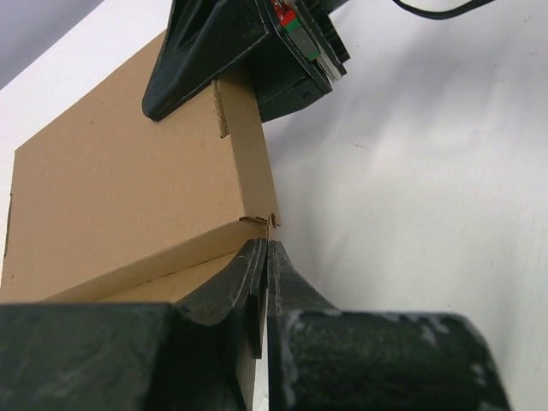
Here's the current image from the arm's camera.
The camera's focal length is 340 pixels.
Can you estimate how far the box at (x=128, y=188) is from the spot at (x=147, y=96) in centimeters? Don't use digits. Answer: Five centimetres
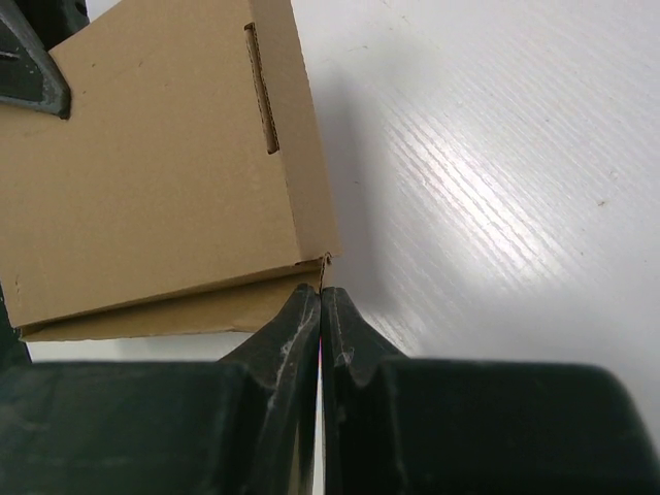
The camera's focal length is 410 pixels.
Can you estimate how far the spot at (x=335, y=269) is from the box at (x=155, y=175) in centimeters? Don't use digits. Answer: Ten centimetres
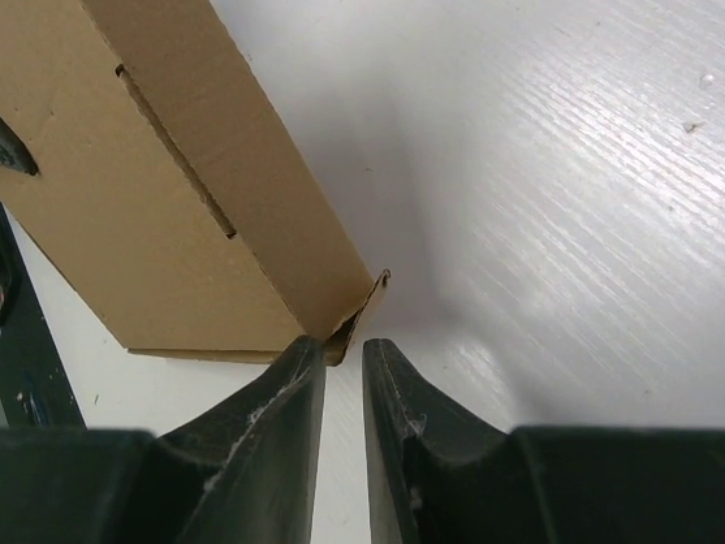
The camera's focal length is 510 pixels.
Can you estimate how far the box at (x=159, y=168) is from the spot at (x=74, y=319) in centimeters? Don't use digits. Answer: Thirty-two centimetres
